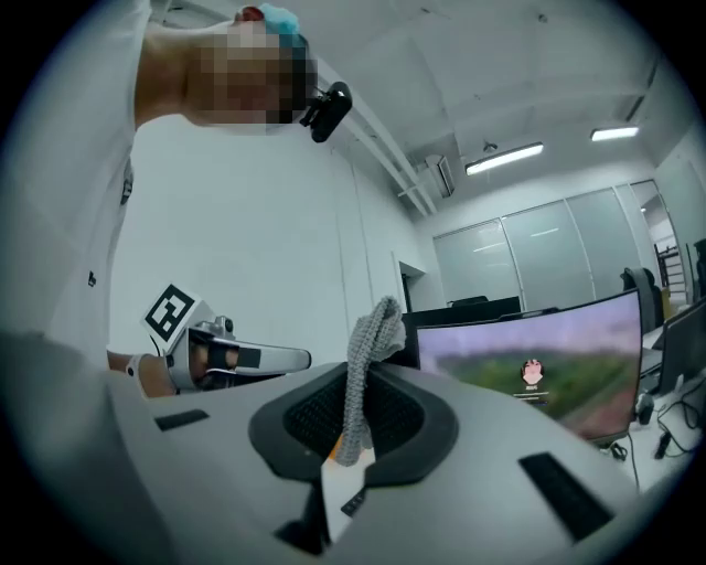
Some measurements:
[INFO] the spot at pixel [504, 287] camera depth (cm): 200
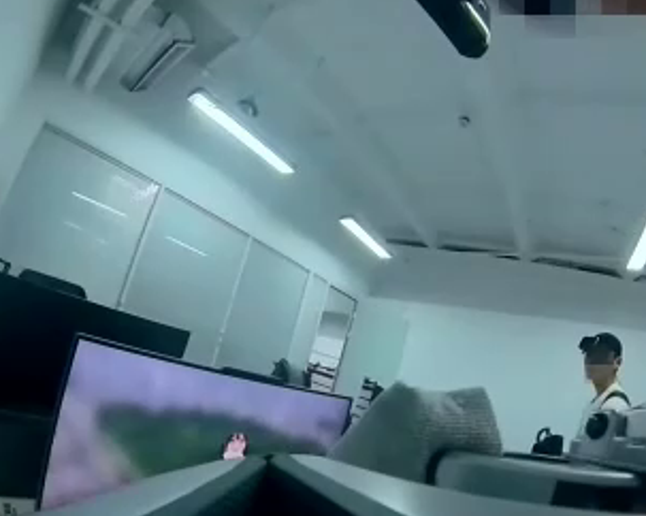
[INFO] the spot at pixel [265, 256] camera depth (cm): 383
